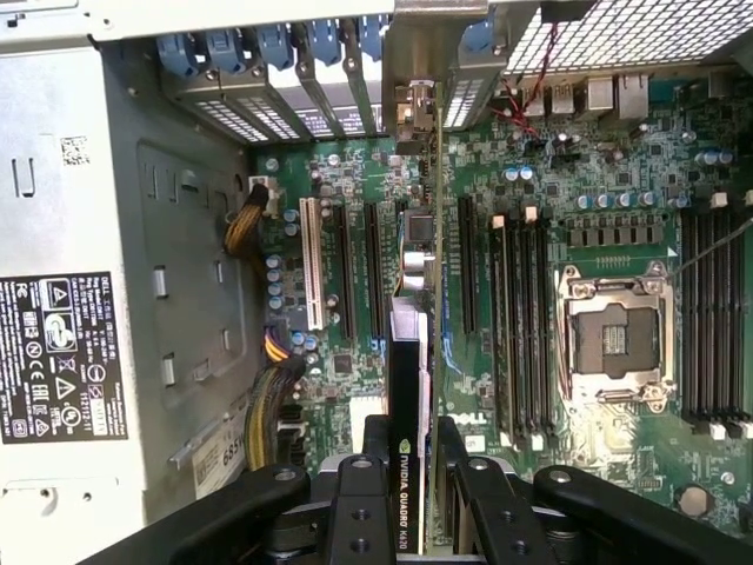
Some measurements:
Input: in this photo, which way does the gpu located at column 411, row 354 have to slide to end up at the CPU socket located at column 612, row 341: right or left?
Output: right
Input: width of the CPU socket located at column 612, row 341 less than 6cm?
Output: no
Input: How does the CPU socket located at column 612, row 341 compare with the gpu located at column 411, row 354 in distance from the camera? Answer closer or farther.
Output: farther
